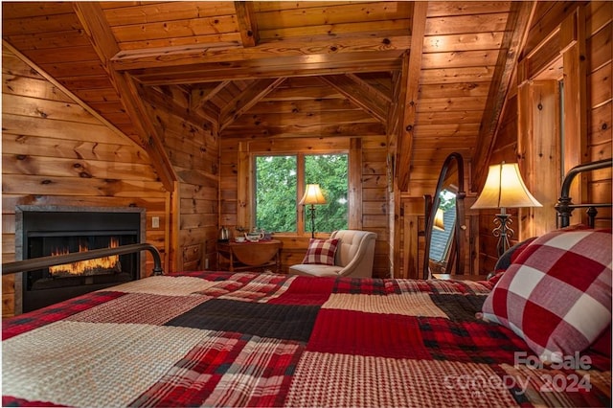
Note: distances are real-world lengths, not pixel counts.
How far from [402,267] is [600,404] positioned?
301 centimetres

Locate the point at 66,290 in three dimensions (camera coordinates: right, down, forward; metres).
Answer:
(-2.25, 0.81, 2.92)

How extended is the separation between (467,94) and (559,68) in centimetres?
76

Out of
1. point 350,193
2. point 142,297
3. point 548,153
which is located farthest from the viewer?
point 350,193

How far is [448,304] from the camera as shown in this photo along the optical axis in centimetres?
118

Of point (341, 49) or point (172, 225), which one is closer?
point (341, 49)

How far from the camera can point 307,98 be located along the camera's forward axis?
4.33m

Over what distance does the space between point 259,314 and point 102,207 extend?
8.92ft

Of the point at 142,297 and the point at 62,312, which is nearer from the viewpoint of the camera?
the point at 62,312

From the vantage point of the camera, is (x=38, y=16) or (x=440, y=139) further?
(x=440, y=139)

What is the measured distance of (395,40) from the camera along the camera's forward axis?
2344mm

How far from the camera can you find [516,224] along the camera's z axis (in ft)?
8.13

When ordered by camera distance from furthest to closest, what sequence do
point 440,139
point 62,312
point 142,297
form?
point 440,139
point 142,297
point 62,312

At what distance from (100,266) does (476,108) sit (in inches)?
157

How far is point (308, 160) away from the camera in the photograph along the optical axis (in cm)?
446

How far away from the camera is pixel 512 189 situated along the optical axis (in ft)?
6.23

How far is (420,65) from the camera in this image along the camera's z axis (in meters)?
2.42

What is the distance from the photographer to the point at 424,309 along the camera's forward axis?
1120mm

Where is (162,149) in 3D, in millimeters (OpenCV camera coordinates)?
(-1479, -555, 3189)

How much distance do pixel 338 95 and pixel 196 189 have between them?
2276mm

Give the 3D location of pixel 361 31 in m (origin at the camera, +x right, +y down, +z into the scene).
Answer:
(0.43, -1.34, 2.41)

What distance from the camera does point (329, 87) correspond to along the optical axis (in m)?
4.28

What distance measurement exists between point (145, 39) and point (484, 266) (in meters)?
3.74
